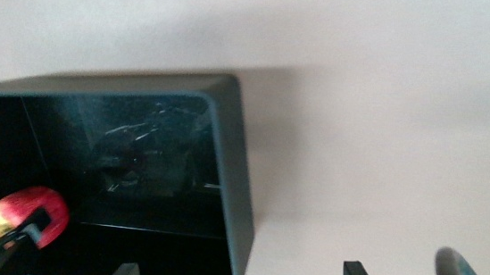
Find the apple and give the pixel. (29, 212)
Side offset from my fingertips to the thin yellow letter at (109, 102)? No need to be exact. I can't answer that: there isn't a thin yellow letter in the photo.
